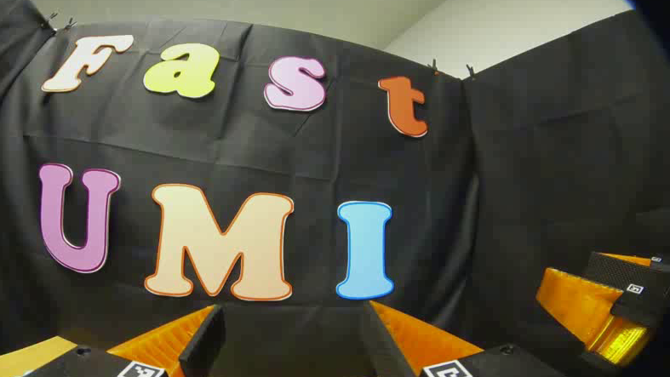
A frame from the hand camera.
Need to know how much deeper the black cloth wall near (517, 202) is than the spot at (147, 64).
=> 11.9 centimeters.
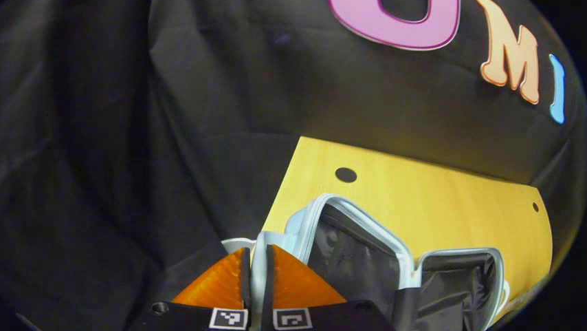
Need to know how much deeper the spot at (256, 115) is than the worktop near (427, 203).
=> 9.7 centimeters.
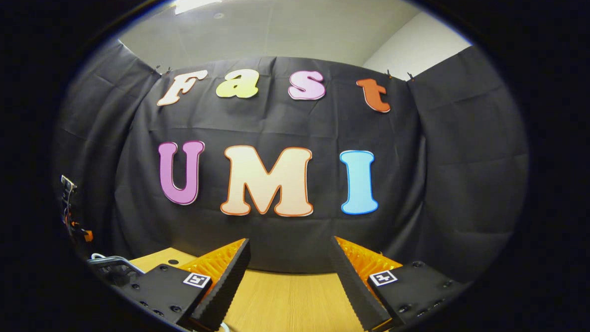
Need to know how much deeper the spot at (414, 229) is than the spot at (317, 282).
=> 14.0 centimeters.
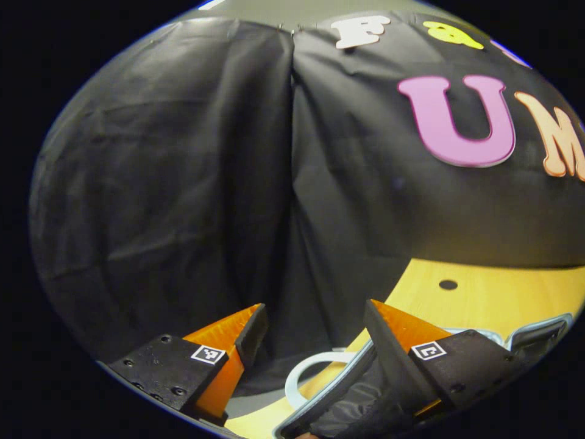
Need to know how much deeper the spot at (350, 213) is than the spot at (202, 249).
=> 12.1 centimeters.
